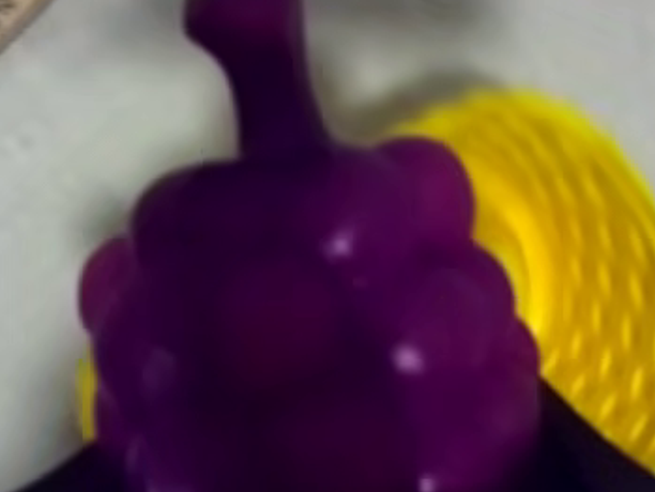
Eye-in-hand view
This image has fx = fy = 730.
camera to the basket near <605, 282> distance pls
Use cm. -> 28.3
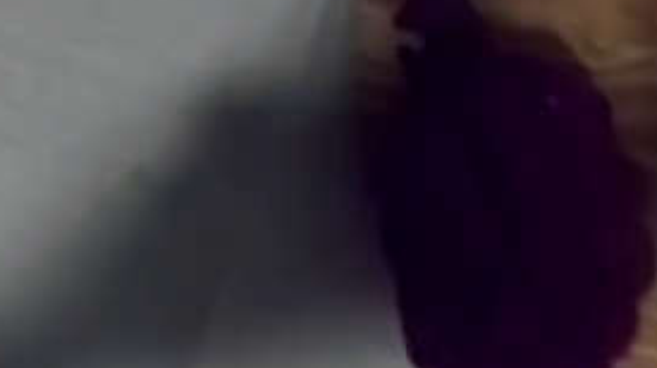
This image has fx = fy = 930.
camera to the surface at <323, 345> distance pls
Use cm. -> 26.0
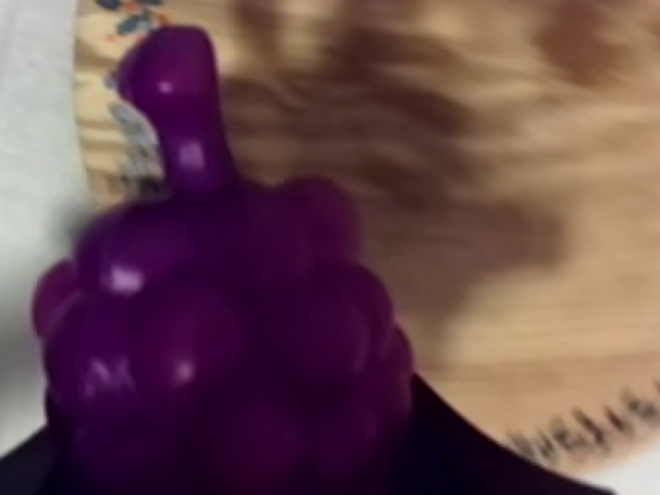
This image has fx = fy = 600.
camera to the surface at <70, 113> distance pls
Use cm. -> 16.2
